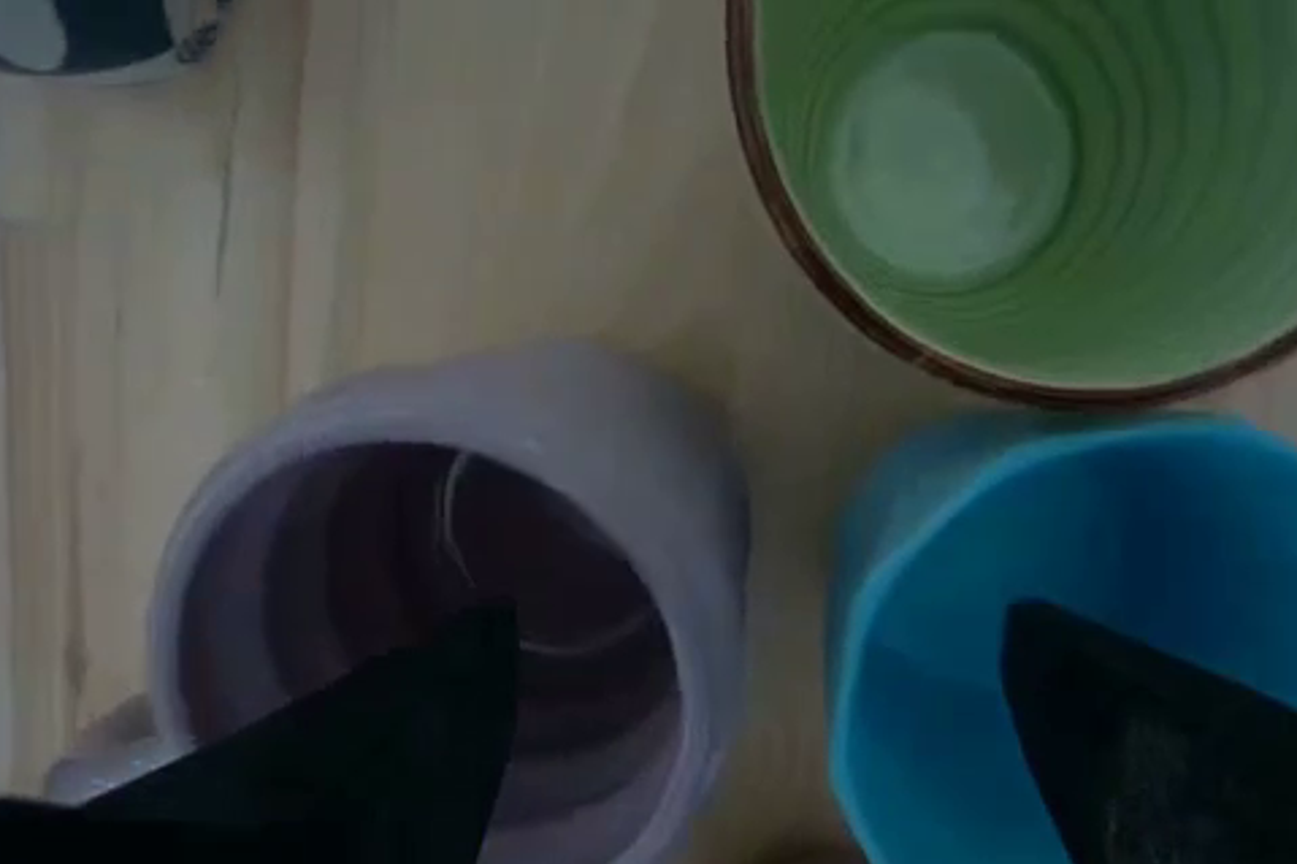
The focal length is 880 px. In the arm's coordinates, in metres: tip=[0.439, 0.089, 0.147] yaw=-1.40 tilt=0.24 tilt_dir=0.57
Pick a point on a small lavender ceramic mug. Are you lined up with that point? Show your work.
Small lavender ceramic mug: pixel (510, 515)
Where the gripper would land: (784, 513)
Gap right in the picture ≈ -0.068 m
Gap up in the picture ≈ 0.000 m
Picture right, in the arm's axes = (cos(yaw), sin(yaw)) = (cos(-1.40), sin(-1.40)) = (0.170, -0.985)
Picture up, in the arm's axes = (-sin(yaw), cos(yaw)) = (0.985, 0.170)
Move = gap right × picture right + gap up × picture up = -0.068 × (0.170, -0.985) + 0.000 × (0.985, 0.170) = (-0.012, 0.067) m
Goal = tip + move = (0.439, 0.089) + (-0.012, 0.067) = (0.427, 0.156) m
Length of the move = √((-0.012)² + 0.067²) = 0.068 m
Lined up (within 0.02 m)? 0.068 ≥ 0.02, so no
